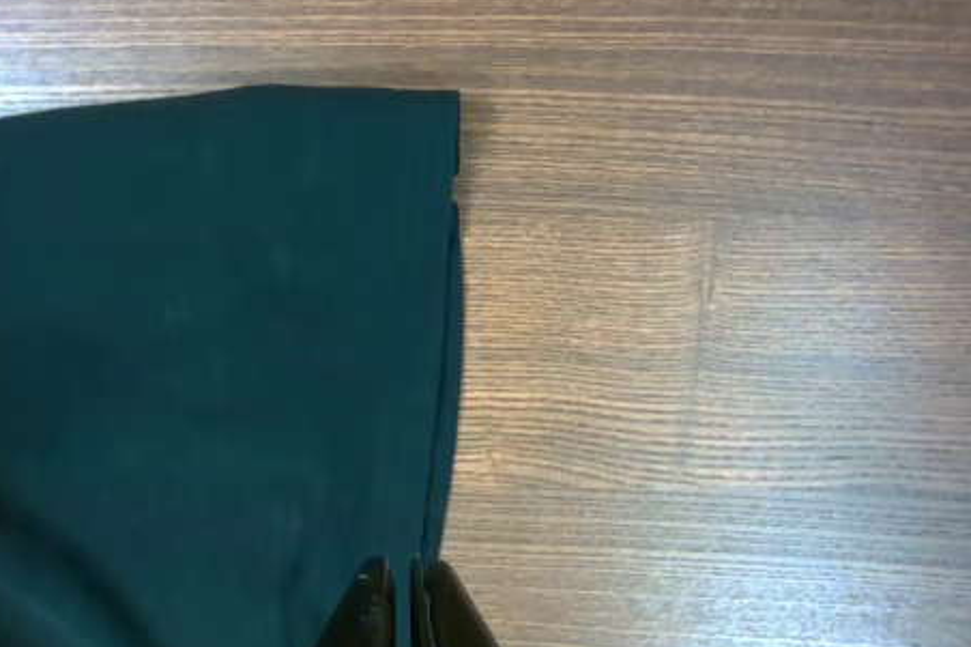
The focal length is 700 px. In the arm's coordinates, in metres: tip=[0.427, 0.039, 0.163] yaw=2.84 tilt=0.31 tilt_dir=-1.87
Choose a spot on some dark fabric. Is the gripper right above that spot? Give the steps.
Dark fabric: at (102, 308)
Going straight down, the gripper lands at: (419, 377)
Gap right in the picture: about -0.120 m
Gap up in the picture: about 0.025 m
Picture right, in the arm's axes = (cos(yaw), sin(yaw)) = (cos(2.84), sin(2.84)) = (-0.955, 0.297)
Picture up, in the arm's axes = (-sin(yaw), cos(yaw)) = (-0.297, -0.955)
Move = gap right * picture right + gap up * picture up = -0.120 * (-0.955, 0.297) + 0.025 * (-0.297, -0.955) = (0.107, -0.060) m
Target = tip + move = (0.427, 0.039) + (0.107, -0.060) = (0.534, -0.021) m
Length of the move = sqrt(0.107^2 + (-0.060)^2) = 0.123 m
Lined up (within 0.02 m)? 0.123 >= 0.02, so no
